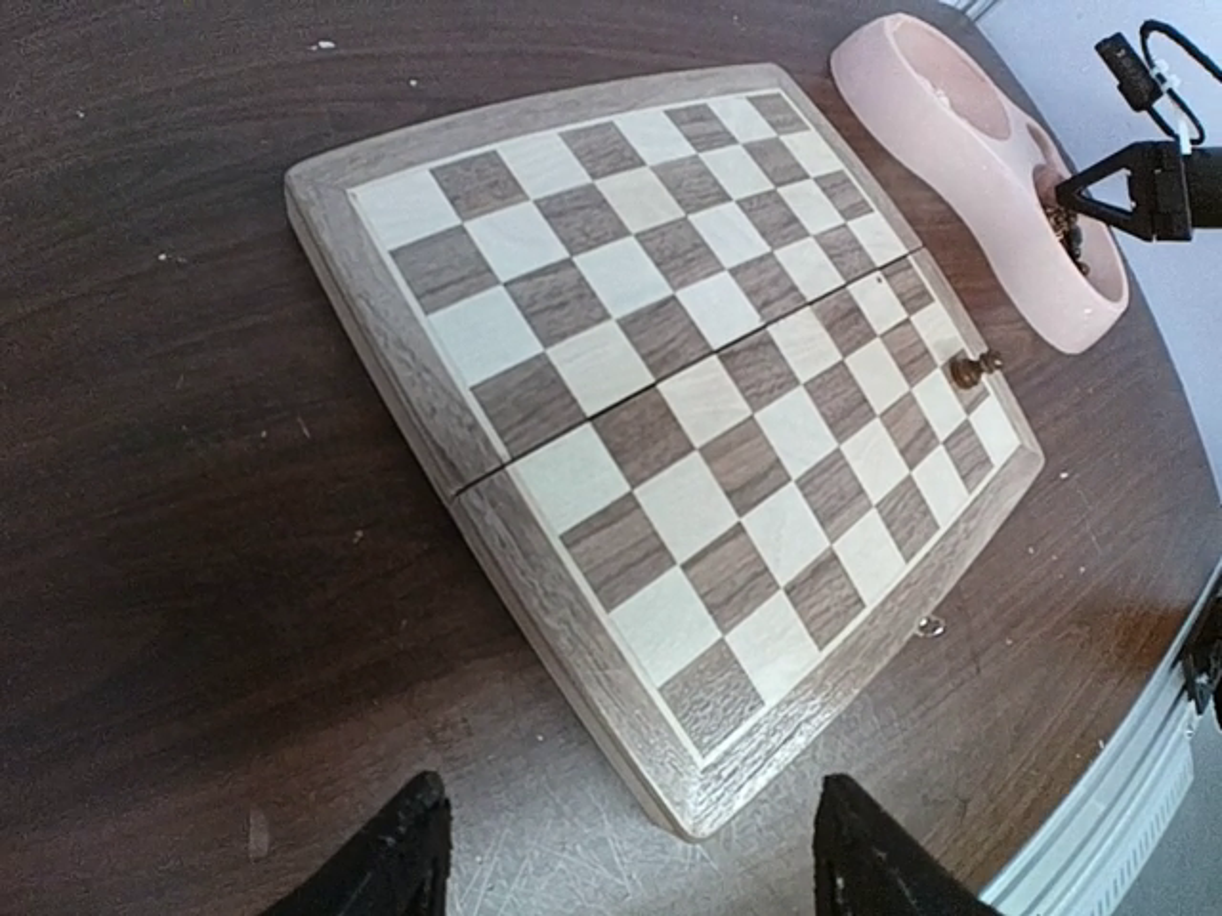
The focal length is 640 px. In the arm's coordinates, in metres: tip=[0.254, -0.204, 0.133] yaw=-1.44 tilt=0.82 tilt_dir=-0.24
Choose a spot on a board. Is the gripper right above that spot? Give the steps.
Board: at (655, 334)
Where the gripper would land: (502, 741)
Gap right in the image ≈ 0.042 m
Gap up in the image ≈ 0.147 m
Image right, in the arm's axes = (cos(yaw), sin(yaw)) = (cos(-1.44), sin(-1.44)) = (0.130, -0.991)
Image up, in the arm's axes = (-sin(yaw), cos(yaw)) = (0.991, 0.130)
Move = gap right * image right + gap up * image up = 0.042 * (0.130, -0.991) + 0.147 * (0.991, 0.130) = (0.151, -0.023) m
Goal = tip + move = (0.254, -0.204) + (0.151, -0.023) = (0.405, -0.227) m
Length of the move = sqrt(0.151^2 + (-0.023)^2) = 0.153 m
Lined up (within 0.02 m)? 0.153 >= 0.02, so no
